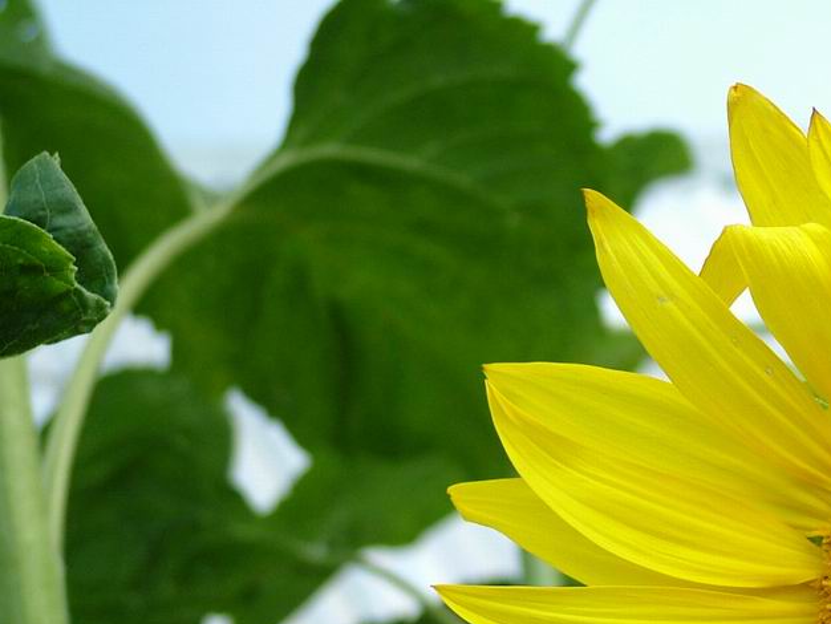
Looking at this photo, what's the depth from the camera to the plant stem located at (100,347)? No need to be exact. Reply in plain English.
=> About 683 millimetres from the camera.
